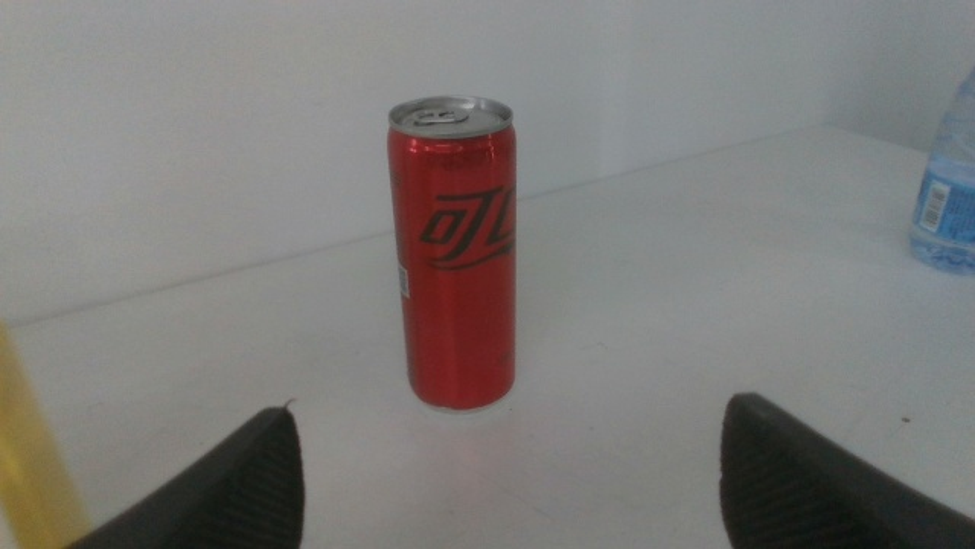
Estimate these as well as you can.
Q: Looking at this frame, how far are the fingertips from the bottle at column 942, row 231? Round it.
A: 44 centimeters
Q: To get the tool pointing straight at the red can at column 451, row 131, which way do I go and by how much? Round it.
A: Left by 2 centimeters / up by 2 centimeters
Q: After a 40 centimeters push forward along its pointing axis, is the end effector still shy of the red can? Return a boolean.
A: False
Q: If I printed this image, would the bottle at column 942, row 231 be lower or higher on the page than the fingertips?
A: Higher
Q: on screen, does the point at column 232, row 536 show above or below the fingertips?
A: Below
